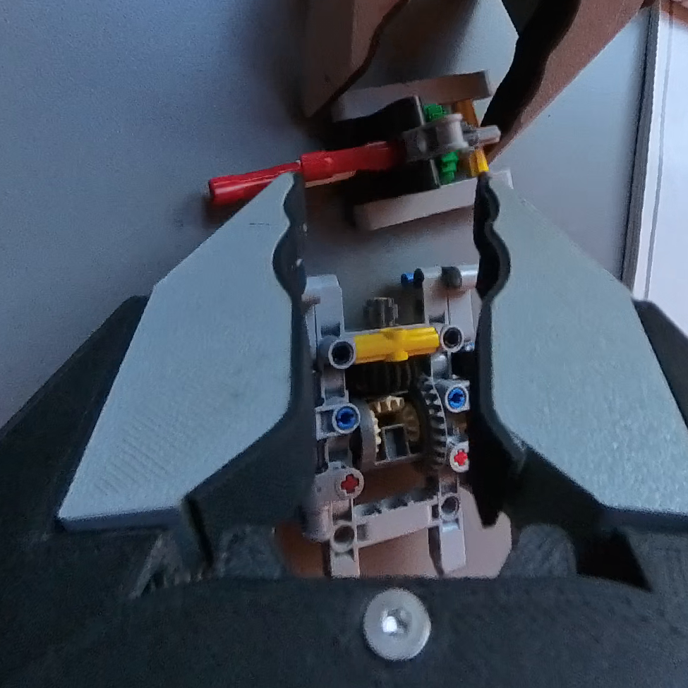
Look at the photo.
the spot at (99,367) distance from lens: 3.4 inches
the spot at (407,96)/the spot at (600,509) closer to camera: the spot at (600,509)
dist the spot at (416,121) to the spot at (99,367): 3.9 inches
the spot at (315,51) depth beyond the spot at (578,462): 2.7 inches
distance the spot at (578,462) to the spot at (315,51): 4.7 inches
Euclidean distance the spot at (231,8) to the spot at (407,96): 2.2 inches
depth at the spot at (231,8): 5.7 inches
